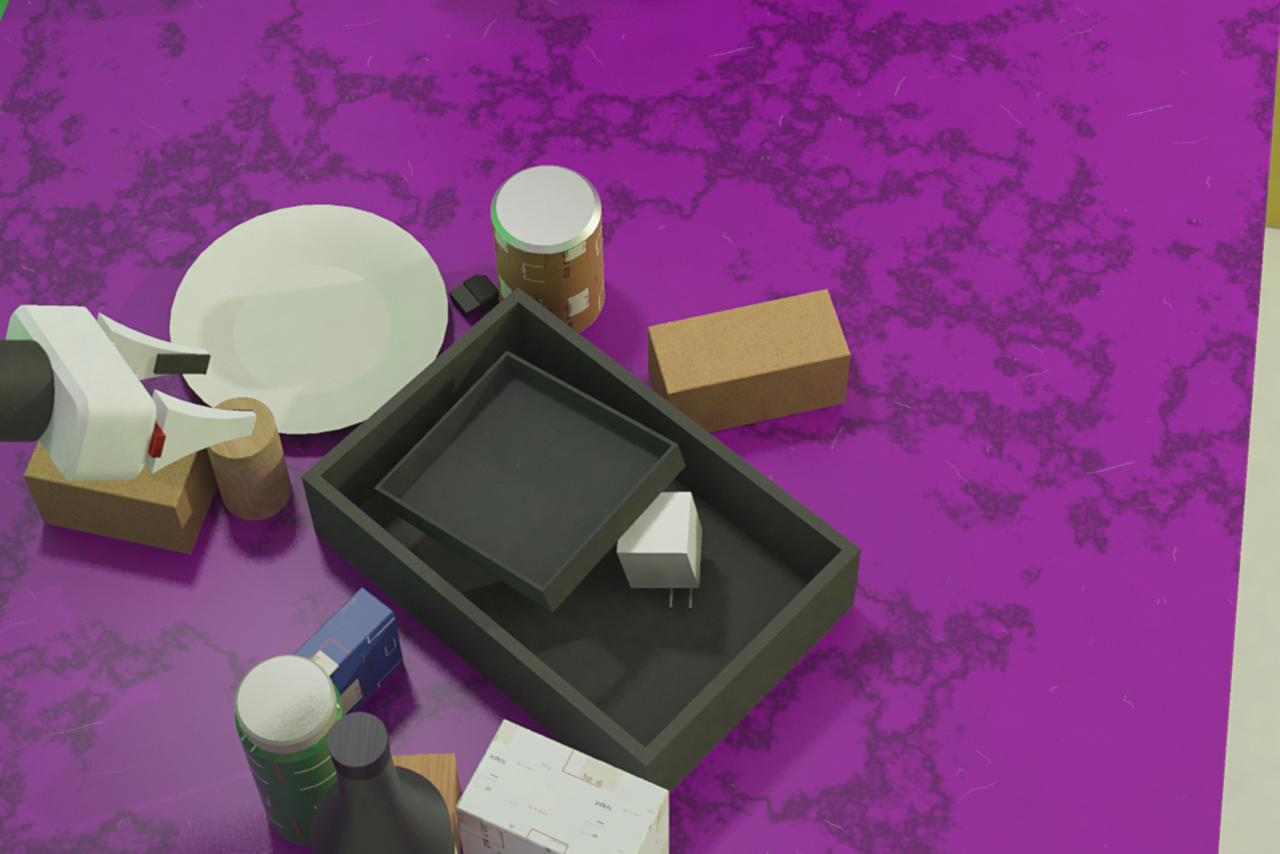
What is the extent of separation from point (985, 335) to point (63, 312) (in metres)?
0.683

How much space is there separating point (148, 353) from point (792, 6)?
2.360 ft

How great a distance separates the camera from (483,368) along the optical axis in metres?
1.674

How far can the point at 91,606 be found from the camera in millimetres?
1621

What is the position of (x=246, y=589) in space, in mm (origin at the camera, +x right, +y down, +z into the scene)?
(-259, 107, 1627)

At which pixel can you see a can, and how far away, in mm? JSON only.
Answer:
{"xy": [551, 242], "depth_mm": 1637}

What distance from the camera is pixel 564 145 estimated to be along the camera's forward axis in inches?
71.66

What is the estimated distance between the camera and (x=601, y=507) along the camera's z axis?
1.564 metres

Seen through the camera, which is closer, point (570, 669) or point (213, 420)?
point (213, 420)

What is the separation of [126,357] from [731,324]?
0.465 meters

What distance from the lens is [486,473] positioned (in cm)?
160.4

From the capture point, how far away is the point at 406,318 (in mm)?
1729

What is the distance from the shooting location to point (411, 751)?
1564 millimetres

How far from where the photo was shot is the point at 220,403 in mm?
1608

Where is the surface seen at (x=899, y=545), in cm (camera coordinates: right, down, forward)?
(17.2, 7.9, 163.9)

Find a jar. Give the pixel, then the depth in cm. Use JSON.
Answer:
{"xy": [288, 738], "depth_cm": 140.5}

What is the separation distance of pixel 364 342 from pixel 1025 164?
0.499 metres

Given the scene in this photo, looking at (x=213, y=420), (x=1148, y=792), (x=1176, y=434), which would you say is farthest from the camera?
(x=1176, y=434)

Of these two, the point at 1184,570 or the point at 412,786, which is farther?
the point at 1184,570
